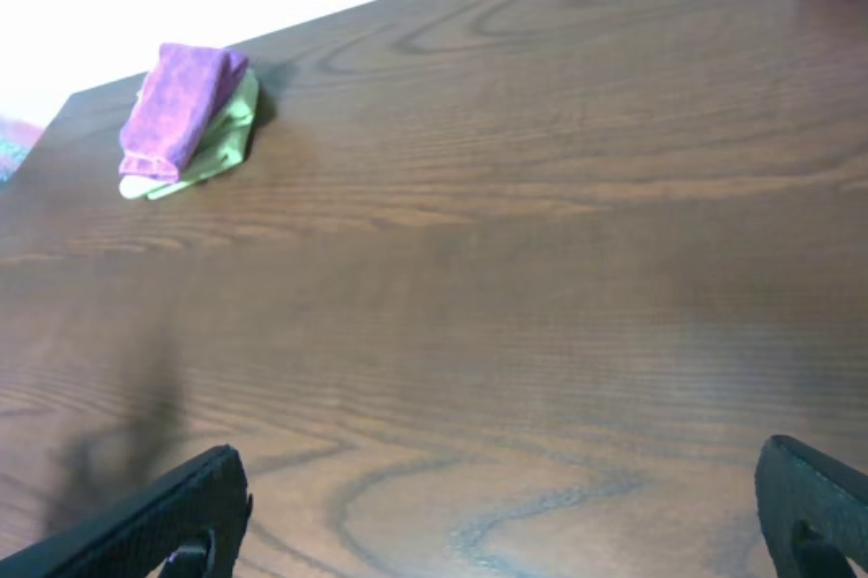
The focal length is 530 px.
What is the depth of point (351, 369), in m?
0.395
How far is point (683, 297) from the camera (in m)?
0.322
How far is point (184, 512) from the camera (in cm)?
8.0
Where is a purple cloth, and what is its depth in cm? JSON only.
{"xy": [192, 80], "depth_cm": 55.0}
